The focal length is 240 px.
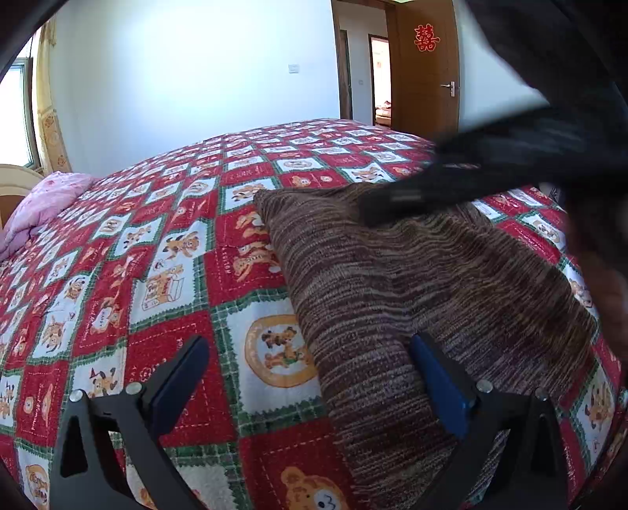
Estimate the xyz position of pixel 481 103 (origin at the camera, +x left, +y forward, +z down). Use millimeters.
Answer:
(-1494, 1262, -1401)

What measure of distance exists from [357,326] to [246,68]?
2.24 m

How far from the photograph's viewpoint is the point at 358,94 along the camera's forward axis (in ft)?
10.56

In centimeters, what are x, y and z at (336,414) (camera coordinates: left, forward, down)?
(-1.3, 9.2, 6.6)

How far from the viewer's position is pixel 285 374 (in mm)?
131

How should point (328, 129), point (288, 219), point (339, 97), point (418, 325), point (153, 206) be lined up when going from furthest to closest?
point (339, 97) > point (328, 129) > point (153, 206) > point (288, 219) > point (418, 325)

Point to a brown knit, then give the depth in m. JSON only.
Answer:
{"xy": [412, 283], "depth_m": 0.147}

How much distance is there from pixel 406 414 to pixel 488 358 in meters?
0.07

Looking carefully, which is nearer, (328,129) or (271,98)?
(328,129)

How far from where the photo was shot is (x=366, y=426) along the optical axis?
0.273ft

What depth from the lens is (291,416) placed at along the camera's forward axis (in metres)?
0.11

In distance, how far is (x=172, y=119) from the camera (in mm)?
1495

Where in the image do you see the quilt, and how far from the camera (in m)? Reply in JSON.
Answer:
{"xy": [165, 251], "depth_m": 0.243}

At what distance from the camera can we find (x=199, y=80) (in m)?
1.39

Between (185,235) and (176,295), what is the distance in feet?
0.34

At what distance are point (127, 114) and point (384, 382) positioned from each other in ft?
7.74

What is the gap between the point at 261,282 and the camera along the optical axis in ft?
0.62

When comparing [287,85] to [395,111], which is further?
[395,111]

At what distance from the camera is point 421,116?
1.93 metres
